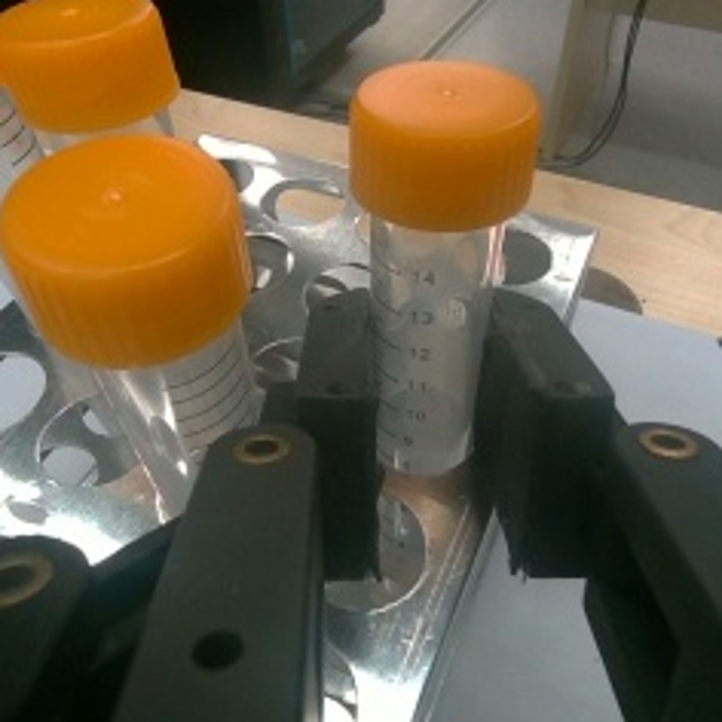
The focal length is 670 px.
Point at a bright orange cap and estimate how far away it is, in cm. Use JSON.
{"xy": [81, 41], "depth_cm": 7.9}
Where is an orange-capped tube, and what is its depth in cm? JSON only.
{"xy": [445, 114], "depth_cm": 6.2}
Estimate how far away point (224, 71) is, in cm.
140.5
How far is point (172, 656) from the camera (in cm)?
4.8
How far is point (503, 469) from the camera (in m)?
0.085
